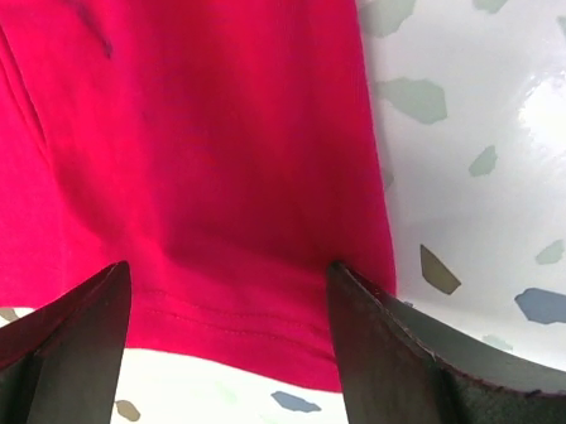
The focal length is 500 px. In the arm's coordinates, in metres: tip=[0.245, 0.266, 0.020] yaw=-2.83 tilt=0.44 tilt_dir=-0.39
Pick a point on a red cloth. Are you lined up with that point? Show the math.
Red cloth: pixel (66, 90)
Spot straight below the gripper: (235, 261)
Gap right in the picture ≈ -0.052 m
Gap up in the picture ≈ 0.047 m
Picture right, in the arm's axes = (cos(yaw), sin(yaw)) = (cos(-2.83), sin(-2.83)) = (-0.952, -0.307)
Picture up, in the arm's axes = (-sin(yaw), cos(yaw)) = (0.307, -0.952)
Move = gap right × picture right + gap up × picture up = -0.052 × (-0.952, -0.307) + 0.047 × (0.307, -0.952) = (0.064, -0.029) m
New position = tip + move = (0.245, 0.266) + (0.064, -0.029) = (0.309, 0.237) m
Length of the move = √(0.064² + (-0.029)²) = 0.070 m
Lined up (within 0.02 m)? 0.070 ≥ 0.02, so no
